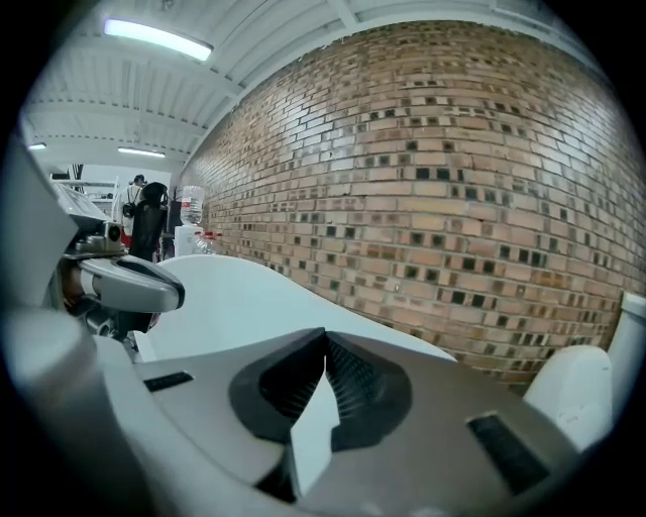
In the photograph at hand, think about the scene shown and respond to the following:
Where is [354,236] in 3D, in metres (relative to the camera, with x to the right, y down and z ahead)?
(0.122, -0.078, 0.601)

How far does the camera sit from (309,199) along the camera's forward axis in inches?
28.00

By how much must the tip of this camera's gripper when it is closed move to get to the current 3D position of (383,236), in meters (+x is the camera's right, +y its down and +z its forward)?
(0.225, -0.125, 0.435)

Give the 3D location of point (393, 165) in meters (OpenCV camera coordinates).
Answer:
(0.260, -0.344, 0.495)

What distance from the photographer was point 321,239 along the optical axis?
27.04 inches

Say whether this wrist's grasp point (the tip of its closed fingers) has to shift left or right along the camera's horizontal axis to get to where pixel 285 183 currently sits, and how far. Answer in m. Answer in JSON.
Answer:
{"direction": "left", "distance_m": 0.215}

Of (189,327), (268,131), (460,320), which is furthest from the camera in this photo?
(268,131)

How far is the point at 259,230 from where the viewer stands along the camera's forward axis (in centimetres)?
93.6

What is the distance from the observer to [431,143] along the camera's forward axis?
409 mm

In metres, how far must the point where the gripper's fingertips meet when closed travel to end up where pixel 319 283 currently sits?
0.605

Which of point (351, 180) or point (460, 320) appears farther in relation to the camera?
point (351, 180)

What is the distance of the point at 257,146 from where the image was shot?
0.942m

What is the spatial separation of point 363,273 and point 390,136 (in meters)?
0.563

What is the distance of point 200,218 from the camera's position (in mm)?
1429

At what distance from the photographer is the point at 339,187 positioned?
0.622 m

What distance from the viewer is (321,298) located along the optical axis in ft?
2.225

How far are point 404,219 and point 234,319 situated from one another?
3.019 ft

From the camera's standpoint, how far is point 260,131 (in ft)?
3.040

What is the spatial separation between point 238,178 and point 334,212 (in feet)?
3.275

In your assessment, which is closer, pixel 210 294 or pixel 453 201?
pixel 453 201

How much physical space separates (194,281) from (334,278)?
2.328 feet

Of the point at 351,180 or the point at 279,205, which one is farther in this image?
the point at 279,205

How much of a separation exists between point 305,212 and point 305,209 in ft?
0.050

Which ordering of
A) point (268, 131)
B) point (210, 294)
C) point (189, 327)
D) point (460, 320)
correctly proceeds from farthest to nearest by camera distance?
point (268, 131)
point (210, 294)
point (189, 327)
point (460, 320)

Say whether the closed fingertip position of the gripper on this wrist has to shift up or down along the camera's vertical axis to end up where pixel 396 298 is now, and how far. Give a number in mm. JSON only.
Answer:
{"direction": "down", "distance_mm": 106}

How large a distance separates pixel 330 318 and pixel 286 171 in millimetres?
807

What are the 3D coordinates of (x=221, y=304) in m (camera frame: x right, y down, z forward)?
(-0.546, 0.258, 0.697)
